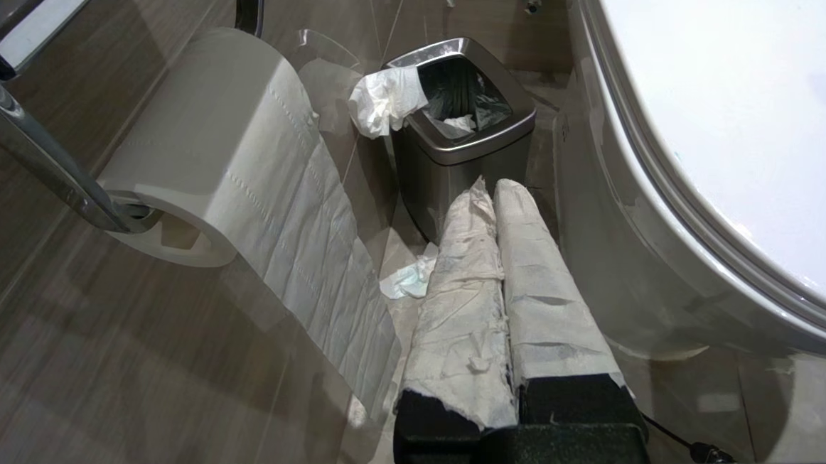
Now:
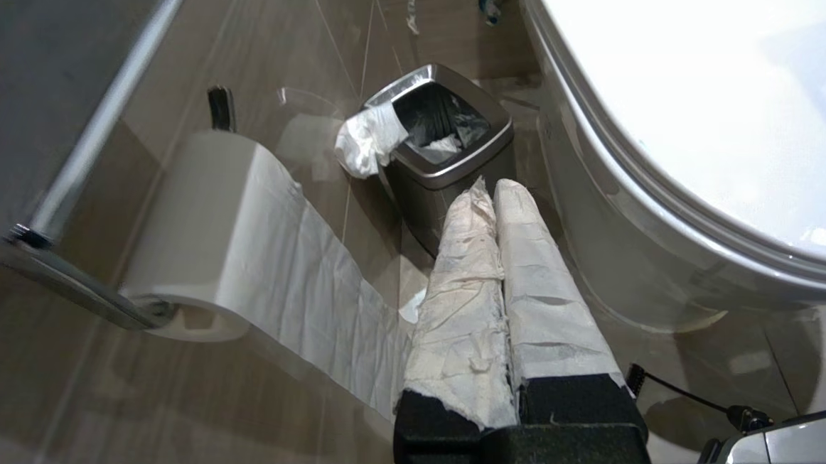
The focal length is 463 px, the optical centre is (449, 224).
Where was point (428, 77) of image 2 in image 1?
[457, 49]
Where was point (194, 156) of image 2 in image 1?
[209, 53]
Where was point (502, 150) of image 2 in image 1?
[519, 139]
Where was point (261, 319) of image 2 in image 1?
[250, 250]
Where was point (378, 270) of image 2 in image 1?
[366, 236]
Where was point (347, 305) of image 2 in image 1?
[338, 261]
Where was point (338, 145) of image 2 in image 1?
[353, 98]
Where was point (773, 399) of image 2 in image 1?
[734, 444]
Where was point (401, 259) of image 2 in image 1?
[390, 231]
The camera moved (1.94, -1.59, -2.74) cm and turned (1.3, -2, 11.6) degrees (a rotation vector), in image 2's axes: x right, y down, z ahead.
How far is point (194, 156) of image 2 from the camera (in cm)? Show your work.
Match in image 1: (209, 53)
Lens distortion: small
Corrected for the turn = (209, 53) rotated by (-1.3, 2, -11.6) degrees = (203, 116)
Disparity in y = 116 - 156 = -40 px
Pixels from centre = 116 - 224 = -108 px
Depth = (focal length × move down - pixels from centre × move ahead) / disparity = (463 × (-1.59) - (-108) × (-2.74)) / (-40) = (-736.17 - 295.92) / (-40) = -1032.09 / (-40) = 25.8 cm
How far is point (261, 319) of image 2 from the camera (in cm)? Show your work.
Match in image 1: (250, 250)
Lens distortion: small
Corrected for the turn = (250, 250) rotated by (-1.3, 2, -11.6) degrees = (278, 297)
Disparity in y = 297 - 319 = -22 px
Pixels from centre = 297 - 224 = 73 px
Depth = (focal length × move down - pixels from centre × move ahead) / disparity = (463 × (-1.59) - 73 × (-2.74)) / (-22) = (-736.17 - (-200.02)) / (-22) = -536.15 / (-22) = 24.4 cm
